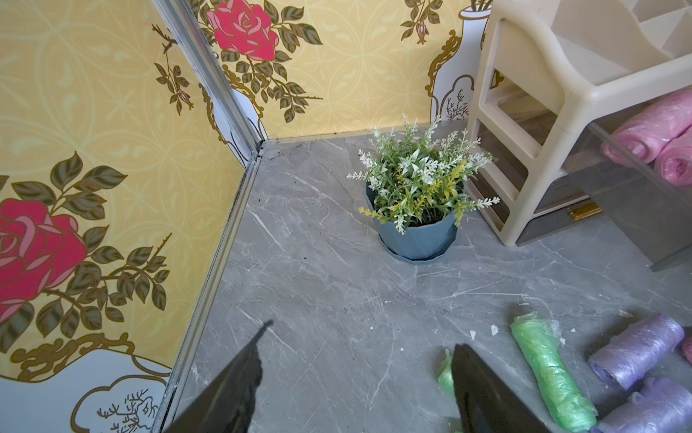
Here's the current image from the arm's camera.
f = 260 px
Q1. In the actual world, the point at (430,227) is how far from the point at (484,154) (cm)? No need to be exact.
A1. 10cm

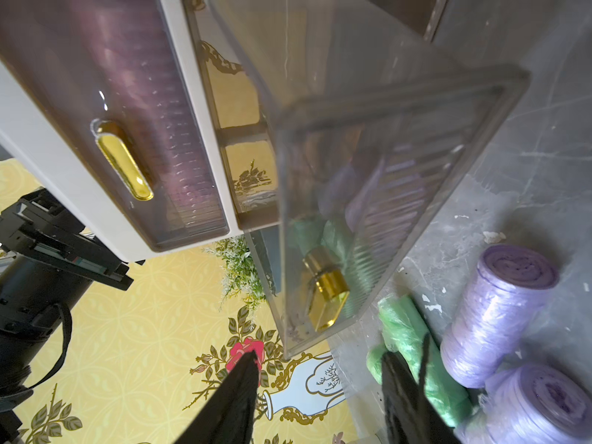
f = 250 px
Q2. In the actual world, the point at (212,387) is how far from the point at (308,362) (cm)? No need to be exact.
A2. 27cm

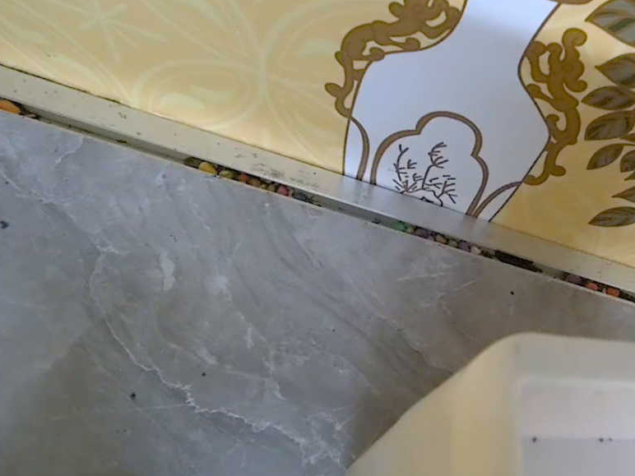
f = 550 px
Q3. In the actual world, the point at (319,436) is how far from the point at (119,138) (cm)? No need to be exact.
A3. 24cm

